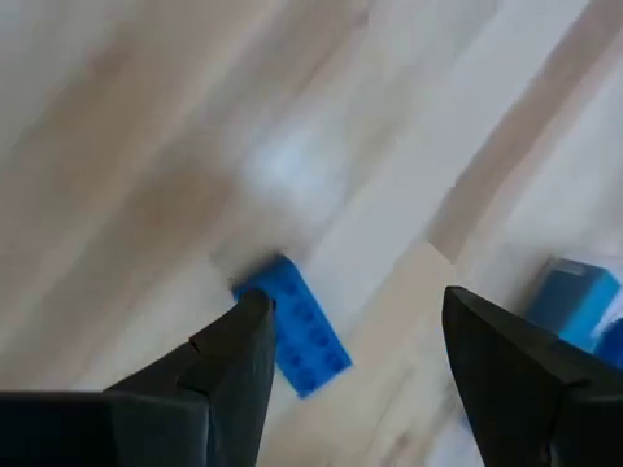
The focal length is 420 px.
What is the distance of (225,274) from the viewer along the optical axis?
20.5cm

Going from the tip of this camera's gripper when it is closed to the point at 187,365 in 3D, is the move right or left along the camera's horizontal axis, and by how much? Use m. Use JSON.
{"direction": "left", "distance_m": 0.032}

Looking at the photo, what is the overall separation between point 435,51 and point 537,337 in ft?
0.613

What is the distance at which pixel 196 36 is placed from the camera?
18.4cm

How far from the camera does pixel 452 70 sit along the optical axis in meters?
0.225

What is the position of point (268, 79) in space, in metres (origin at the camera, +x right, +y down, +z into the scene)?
(-0.020, -0.071, 0.196)

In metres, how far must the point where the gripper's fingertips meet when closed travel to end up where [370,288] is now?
0.125

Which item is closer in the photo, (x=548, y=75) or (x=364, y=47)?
(x=364, y=47)

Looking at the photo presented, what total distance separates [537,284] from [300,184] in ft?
0.562

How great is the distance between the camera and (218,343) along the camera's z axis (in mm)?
75

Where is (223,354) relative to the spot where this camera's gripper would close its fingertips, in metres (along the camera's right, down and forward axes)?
(-0.027, 0.001, -0.039)

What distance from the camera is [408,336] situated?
245 mm

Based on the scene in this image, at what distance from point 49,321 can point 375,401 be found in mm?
174

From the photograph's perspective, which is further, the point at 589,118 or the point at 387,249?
the point at 589,118

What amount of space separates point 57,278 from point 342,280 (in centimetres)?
13.3

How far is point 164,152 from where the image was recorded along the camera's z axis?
0.615 ft

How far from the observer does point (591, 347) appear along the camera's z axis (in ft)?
0.768

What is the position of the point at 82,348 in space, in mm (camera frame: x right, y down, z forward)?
(-103, 52, 190)

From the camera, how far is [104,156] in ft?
0.591

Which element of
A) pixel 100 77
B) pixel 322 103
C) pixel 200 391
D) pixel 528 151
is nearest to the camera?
pixel 200 391

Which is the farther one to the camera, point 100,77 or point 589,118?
point 589,118

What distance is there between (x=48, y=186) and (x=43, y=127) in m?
0.024

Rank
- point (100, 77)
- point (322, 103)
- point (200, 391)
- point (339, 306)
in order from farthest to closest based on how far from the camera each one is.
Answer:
1. point (339, 306)
2. point (322, 103)
3. point (100, 77)
4. point (200, 391)

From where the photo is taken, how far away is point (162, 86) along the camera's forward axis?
183 millimetres

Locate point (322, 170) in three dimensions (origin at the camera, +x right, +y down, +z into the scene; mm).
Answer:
(6, -31, 212)

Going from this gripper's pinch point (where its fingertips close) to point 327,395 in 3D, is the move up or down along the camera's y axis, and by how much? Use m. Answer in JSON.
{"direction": "down", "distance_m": 0.071}

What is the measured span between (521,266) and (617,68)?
0.139 metres
